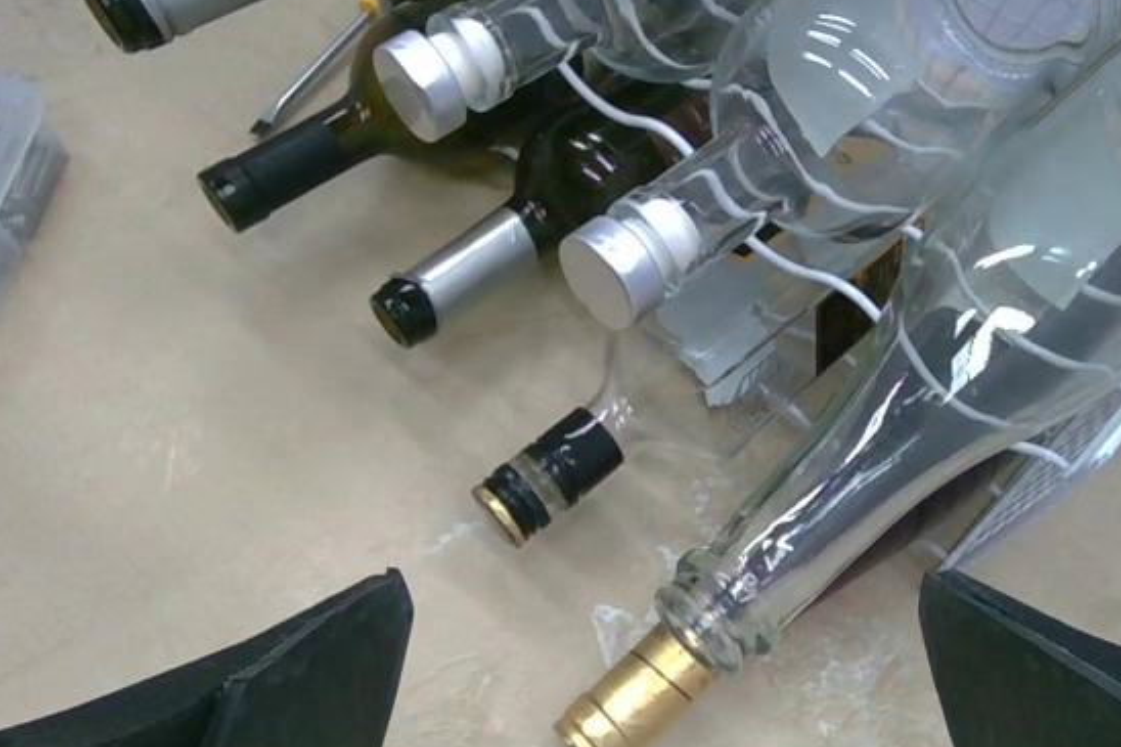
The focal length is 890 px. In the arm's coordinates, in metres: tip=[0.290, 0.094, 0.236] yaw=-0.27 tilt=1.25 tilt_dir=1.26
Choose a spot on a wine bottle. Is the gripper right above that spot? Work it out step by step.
Wine bottle: pixel (907, 52)
Going straight down, the gripper lands at: (605, 734)
Gap right in the image: about 0.084 m
Gap up in the image: about 0.186 m
Image right, in the arm's axes = (cos(yaw), sin(yaw)) = (cos(-0.27), sin(-0.27)) = (0.964, -0.267)
Image up, in the arm's axes = (-sin(yaw), cos(yaw)) = (0.267, 0.964)
Move = gap right * image right + gap up * image up = 0.084 * (0.964, -0.267) + 0.186 * (0.267, 0.964) = (0.131, 0.157) m
New position = tip + move = (0.290, 0.094) + (0.131, 0.157) = (0.421, 0.251) m
Length of the move = sqrt(0.131^2 + 0.157^2) = 0.204 m
Lined up (within 0.02 m)? 0.204 >= 0.02, so no
